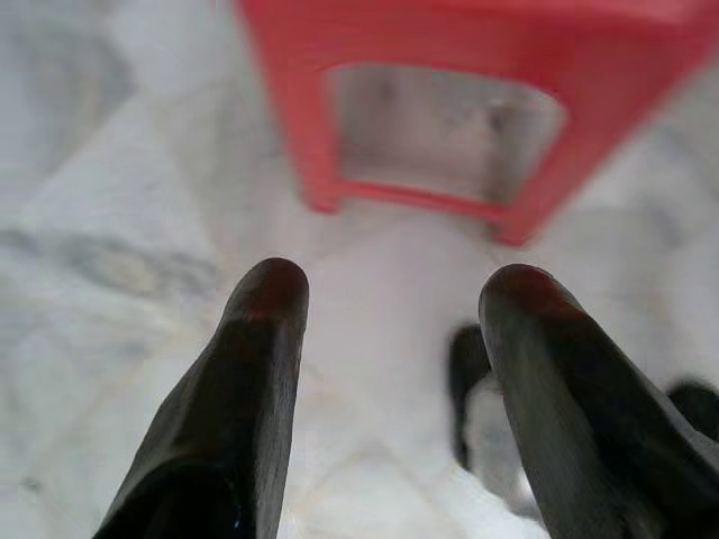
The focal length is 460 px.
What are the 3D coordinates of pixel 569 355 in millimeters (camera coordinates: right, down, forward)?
(31, 13, 69)

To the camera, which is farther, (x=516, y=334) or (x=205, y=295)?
(x=205, y=295)

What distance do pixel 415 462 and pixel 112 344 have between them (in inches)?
18.77

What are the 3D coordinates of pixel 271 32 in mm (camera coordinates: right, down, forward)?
(-53, -139, 265)

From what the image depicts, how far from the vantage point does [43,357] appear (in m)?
0.701

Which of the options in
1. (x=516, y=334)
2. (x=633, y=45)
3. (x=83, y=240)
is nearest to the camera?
(x=516, y=334)

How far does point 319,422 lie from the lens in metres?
0.643

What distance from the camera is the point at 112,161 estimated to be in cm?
76.1

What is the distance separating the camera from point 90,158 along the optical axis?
0.775m

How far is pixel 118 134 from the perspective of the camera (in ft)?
2.555

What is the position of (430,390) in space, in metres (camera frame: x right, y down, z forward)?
(0.096, 0.169, 0.632)

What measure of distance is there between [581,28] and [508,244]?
0.428 metres

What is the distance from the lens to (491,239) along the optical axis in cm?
65.2

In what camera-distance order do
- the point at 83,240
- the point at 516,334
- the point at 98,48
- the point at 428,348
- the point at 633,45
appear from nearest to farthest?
the point at 516,334, the point at 633,45, the point at 428,348, the point at 83,240, the point at 98,48

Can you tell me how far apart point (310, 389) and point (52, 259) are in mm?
467

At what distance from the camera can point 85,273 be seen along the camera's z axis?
70.3cm

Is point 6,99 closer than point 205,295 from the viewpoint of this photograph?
No

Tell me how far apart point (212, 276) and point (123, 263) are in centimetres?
14.9

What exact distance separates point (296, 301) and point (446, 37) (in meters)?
0.206

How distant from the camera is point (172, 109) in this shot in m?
0.769

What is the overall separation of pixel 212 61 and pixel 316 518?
750 millimetres

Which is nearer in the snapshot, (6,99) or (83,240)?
(83,240)

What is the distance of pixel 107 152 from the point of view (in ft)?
2.530
